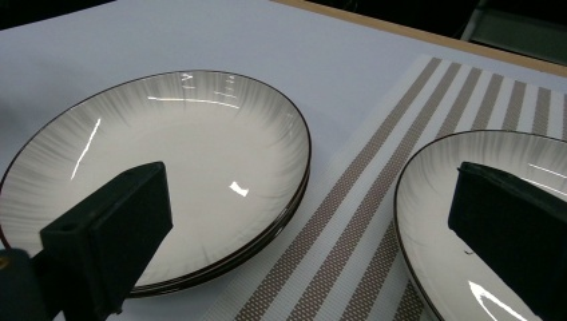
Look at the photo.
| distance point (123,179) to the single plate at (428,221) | 18.2 centimeters |
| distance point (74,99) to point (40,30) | 19.0 centimeters |
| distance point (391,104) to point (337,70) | 8.1 centimeters |
